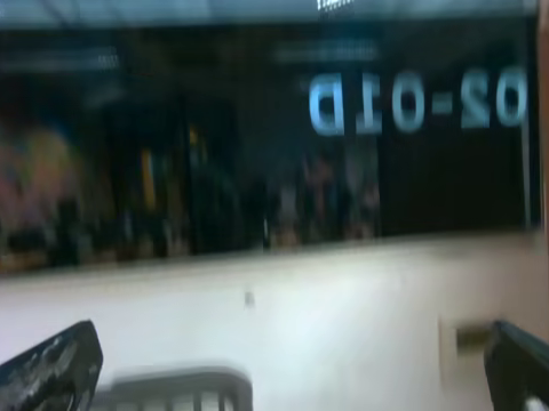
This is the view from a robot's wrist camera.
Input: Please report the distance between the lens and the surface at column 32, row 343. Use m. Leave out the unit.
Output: 0.631
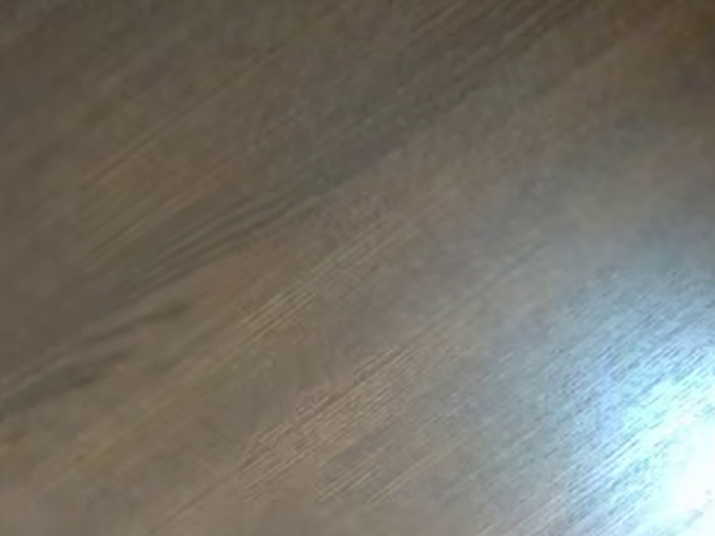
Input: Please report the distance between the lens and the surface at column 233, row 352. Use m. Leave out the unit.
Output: 0.365
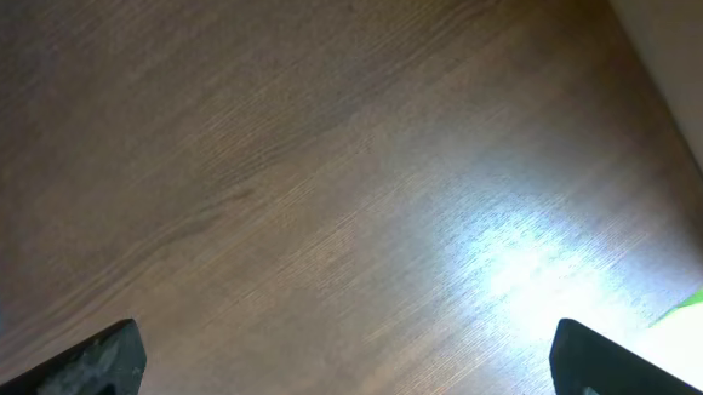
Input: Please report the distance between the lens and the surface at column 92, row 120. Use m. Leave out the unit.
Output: 0.332
